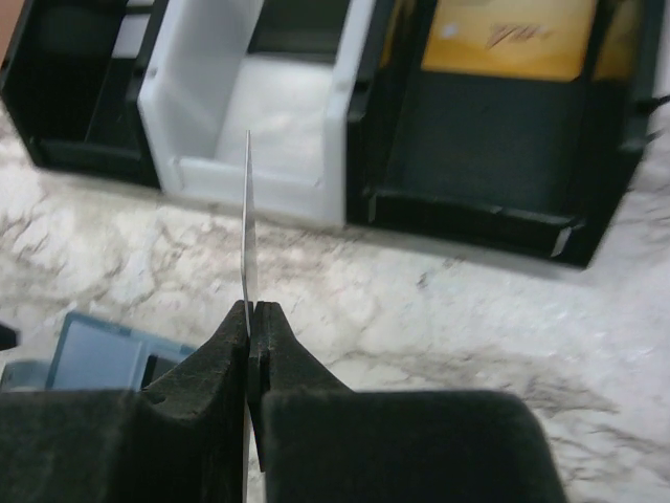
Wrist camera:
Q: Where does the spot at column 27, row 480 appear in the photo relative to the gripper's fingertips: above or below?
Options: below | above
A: below
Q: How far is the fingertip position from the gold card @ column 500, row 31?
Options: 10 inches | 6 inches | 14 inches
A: 10 inches
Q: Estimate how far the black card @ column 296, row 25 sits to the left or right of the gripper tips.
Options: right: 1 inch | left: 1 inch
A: right: 1 inch
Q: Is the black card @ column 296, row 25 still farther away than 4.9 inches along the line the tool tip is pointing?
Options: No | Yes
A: Yes
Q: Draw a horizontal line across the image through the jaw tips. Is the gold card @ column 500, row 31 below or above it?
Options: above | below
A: above
